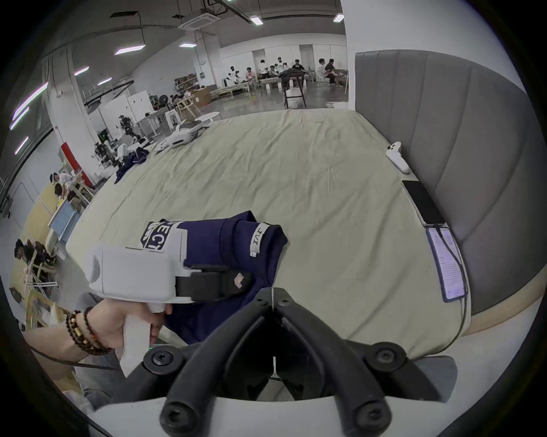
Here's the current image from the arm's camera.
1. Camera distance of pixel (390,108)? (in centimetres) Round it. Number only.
40
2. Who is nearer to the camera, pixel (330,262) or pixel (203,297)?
pixel (203,297)
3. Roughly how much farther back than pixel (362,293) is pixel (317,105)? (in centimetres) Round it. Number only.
248
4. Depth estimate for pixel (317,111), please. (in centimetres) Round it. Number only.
78
